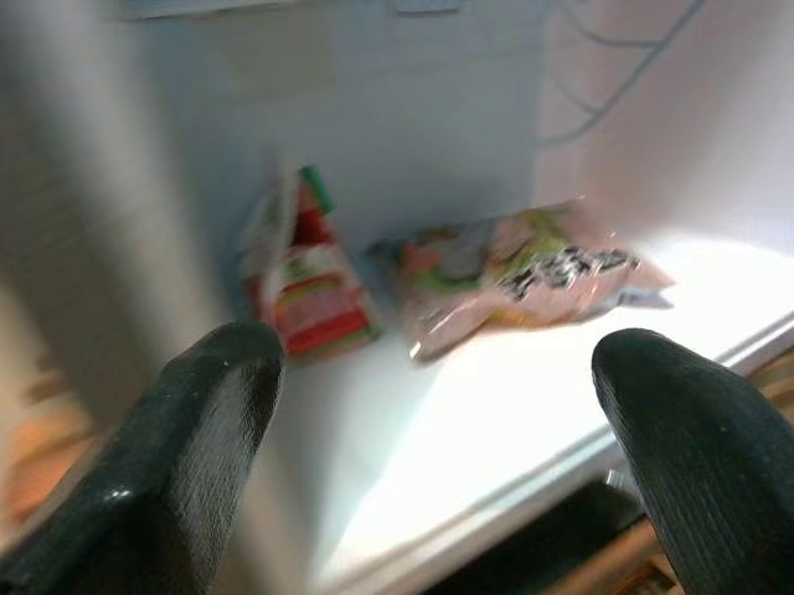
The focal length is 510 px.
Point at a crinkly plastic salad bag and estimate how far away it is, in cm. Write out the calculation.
Pixel: (536, 267)
Edges: (400, 301), (620, 244)
Apparent size = √((620 − 400)² + (301 − 244)²) = 227 px
Actual size ≈ 14.6 cm
Distance = focal length × actual size ÷ apparent size = 510 × 14.6 ÷ 227 = 32.8 cm
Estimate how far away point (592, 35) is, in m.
0.366
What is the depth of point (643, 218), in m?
0.396
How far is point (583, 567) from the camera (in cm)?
23.9
